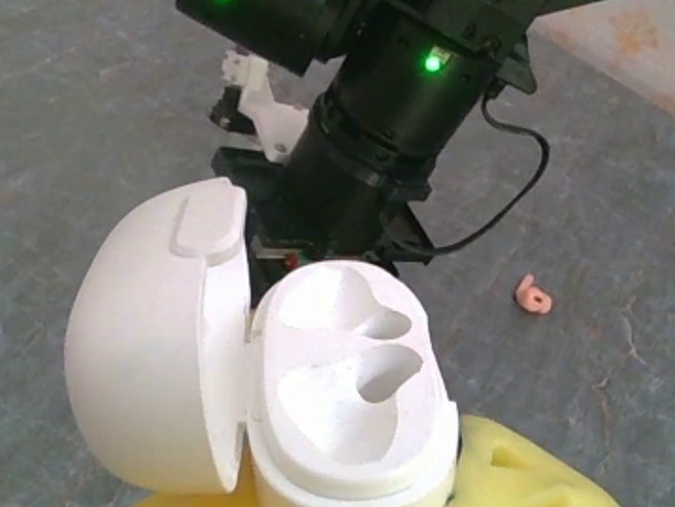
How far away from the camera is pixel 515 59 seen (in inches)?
10.81

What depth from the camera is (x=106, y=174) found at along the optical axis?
480 millimetres

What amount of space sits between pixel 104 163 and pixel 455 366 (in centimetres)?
26.1

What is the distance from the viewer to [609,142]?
66.4 cm

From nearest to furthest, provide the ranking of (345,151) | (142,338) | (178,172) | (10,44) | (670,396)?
1. (142,338)
2. (345,151)
3. (670,396)
4. (178,172)
5. (10,44)

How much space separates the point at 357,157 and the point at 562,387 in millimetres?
218

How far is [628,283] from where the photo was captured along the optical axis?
0.525m

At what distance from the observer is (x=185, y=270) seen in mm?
70

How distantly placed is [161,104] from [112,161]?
7.8 centimetres

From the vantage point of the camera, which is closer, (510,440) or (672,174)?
(510,440)

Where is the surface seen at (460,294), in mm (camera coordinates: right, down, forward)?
(79, 26, 476)

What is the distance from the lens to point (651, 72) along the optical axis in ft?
2.582

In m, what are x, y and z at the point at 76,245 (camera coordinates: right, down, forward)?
(-0.152, -0.005, 0.431)

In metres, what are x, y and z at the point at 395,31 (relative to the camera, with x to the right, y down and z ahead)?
(0.022, -0.084, 0.277)

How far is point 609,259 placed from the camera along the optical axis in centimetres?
54.0

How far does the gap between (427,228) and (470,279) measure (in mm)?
50

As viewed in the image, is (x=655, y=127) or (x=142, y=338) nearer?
(x=142, y=338)

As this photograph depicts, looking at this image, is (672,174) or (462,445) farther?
(672,174)

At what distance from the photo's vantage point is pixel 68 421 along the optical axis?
1.159ft

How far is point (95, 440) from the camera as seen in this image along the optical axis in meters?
0.067

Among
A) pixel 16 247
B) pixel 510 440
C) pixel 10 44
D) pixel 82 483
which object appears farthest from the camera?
pixel 10 44

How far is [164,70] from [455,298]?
0.965ft

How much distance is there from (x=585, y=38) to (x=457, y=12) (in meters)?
0.644
